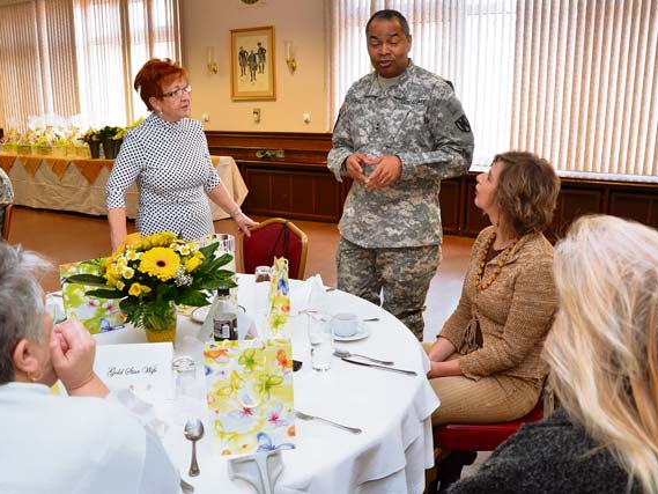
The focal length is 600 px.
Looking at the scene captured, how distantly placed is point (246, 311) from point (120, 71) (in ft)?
28.3

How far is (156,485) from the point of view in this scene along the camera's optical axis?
0.96 meters

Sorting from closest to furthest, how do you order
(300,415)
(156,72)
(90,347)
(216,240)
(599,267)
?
(599,267), (90,347), (300,415), (216,240), (156,72)

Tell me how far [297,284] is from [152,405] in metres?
1.03

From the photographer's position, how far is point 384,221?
279 cm

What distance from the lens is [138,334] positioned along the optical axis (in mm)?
1835

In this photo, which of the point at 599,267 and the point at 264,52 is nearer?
the point at 599,267

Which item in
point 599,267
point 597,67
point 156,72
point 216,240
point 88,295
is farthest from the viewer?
point 597,67

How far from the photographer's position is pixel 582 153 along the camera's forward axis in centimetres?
602

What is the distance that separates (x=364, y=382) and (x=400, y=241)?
4.31ft

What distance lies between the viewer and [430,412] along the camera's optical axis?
1.57 meters

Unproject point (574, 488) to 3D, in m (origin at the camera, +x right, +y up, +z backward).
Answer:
(0.34, -0.33, -0.82)

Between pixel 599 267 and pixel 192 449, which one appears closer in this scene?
pixel 599 267

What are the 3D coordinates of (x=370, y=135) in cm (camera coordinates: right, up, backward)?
(20, 53, -286)

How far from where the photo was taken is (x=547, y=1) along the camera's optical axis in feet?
19.2

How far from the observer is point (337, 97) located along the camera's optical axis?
7.46m

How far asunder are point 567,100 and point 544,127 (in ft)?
1.15

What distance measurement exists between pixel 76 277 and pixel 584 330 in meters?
1.36

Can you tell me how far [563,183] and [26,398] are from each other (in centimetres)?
587

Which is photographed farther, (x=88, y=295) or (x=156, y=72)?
(x=156, y=72)

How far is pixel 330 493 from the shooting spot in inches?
47.3

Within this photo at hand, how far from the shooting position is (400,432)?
4.50ft

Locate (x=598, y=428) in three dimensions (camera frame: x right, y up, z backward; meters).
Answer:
(0.37, -0.25, -0.81)
